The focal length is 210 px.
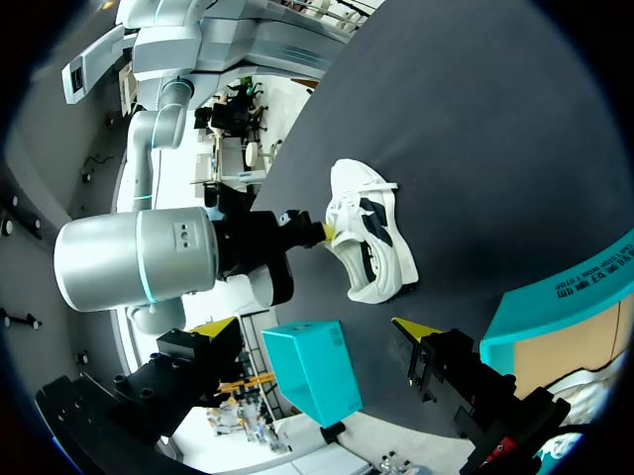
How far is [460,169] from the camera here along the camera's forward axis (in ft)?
0.80

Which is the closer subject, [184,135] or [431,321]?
[431,321]

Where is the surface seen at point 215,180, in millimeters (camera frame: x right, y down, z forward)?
(-1659, -1029, 3096)

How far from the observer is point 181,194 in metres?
3.08

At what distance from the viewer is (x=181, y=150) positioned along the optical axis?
10.806 feet

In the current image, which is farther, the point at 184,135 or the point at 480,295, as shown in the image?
the point at 184,135

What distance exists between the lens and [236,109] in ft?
9.24

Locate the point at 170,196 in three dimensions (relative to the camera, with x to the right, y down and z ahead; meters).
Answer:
(-2.516, -0.803, 2.959)

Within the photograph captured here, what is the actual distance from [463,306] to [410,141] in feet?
0.95

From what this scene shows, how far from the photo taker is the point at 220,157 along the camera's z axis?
3.08m

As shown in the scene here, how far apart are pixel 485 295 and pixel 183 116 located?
31.57 inches

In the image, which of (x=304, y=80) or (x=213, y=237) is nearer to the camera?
(x=213, y=237)

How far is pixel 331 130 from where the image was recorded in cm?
48.9

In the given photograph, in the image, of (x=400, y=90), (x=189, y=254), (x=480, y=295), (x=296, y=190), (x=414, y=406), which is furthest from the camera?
(x=296, y=190)

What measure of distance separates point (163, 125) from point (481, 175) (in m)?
0.73

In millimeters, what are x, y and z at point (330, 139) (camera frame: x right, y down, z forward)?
(39, -268, 496)

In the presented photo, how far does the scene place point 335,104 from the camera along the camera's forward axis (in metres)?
0.46

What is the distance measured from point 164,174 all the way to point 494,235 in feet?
14.03

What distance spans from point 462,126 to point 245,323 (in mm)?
3333

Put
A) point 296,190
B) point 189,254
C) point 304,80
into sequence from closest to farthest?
point 189,254, point 296,190, point 304,80

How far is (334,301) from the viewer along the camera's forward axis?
56.0 centimetres

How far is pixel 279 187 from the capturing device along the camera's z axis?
2.624 feet

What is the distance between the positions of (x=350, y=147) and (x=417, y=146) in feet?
0.58
